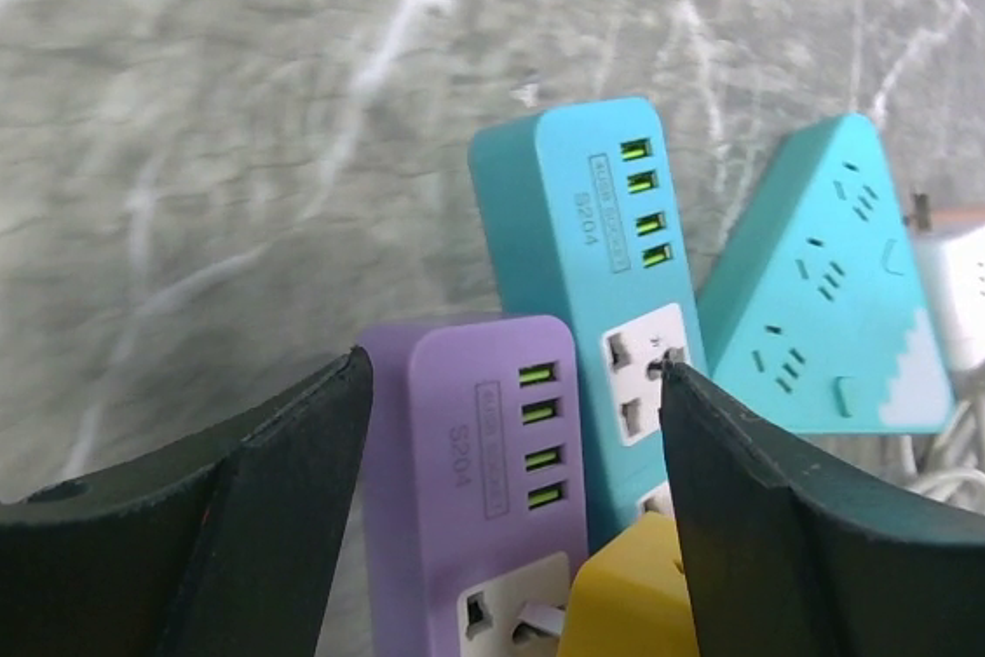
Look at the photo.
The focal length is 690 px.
the white plug at (x=959, y=258) horizontal offset from tool tip ... 7 inches to the right
the teal power strip at (x=820, y=340) horizontal offset from tool tip ... 4 inches to the right
